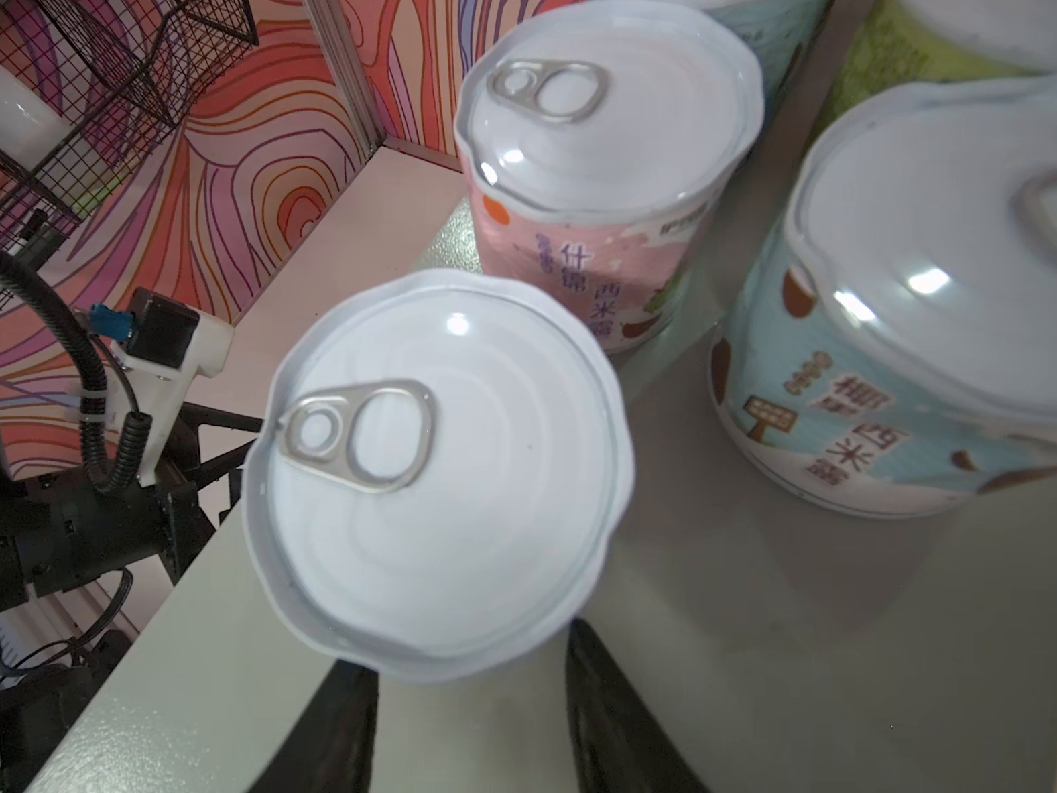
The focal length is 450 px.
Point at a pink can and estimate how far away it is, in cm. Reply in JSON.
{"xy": [599, 148], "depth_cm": 11.0}
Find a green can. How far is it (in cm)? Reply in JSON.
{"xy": [891, 66], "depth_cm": 11.9}
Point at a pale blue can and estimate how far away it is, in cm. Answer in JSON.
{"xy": [933, 323], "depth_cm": 7.9}
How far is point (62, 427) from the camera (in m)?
0.589
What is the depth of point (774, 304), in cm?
9.9
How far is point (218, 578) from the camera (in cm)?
14.8
